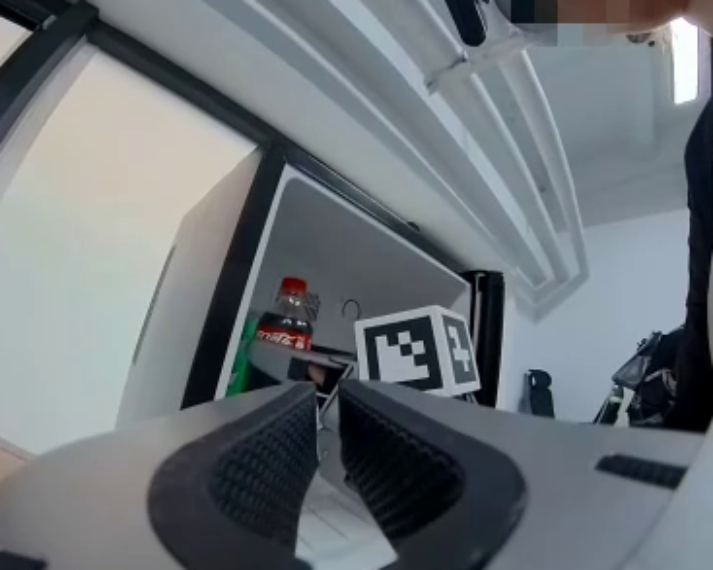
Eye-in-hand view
1. Between the surface at (515, 113) and the surface at (189, 236), which is further from where the shot was taken?
the surface at (515, 113)
2. What's the distance to the surface at (490, 32) from the camera position?
66.4 centimeters
3. Does the surface at (393, 349) or the surface at (387, 139) sit farther from the camera?
the surface at (387, 139)
4. How far off is the surface at (574, 176) from whoever took this picture?
268.1 centimeters
5. I'd like the distance from the camera to the surface at (195, 174).
81.0 centimeters
